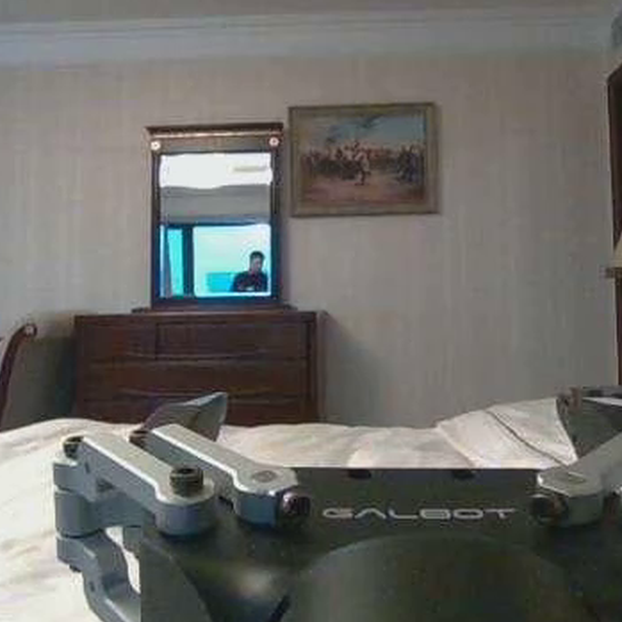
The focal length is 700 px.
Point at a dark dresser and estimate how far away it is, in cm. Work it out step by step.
Pixel: (145, 359)
Opposite edges: (74, 370), (317, 365)
Size in the image = √((317 - 74)² + (370 - 365)²) = 243 px
True size ≈ 114.8 cm
Depth = focal length × true size / size in the image = 700 × 114.8 / 243 = 330.7 cm
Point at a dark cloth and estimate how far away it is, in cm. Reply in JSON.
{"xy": [248, 282], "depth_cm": 373.8}
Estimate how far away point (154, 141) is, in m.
3.776
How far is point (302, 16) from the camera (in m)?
3.818
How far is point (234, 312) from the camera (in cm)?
327.6
